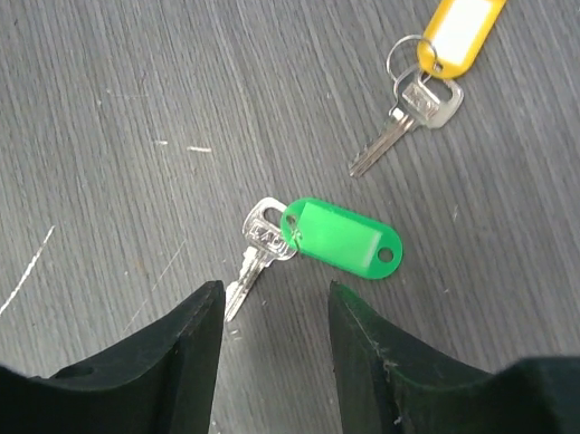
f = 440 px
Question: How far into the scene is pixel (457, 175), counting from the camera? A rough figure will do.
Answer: 17 cm.

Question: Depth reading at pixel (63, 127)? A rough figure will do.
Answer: 19 cm.

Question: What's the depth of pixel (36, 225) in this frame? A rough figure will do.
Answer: 19 cm.

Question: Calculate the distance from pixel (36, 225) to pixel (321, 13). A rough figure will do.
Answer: 15 cm.

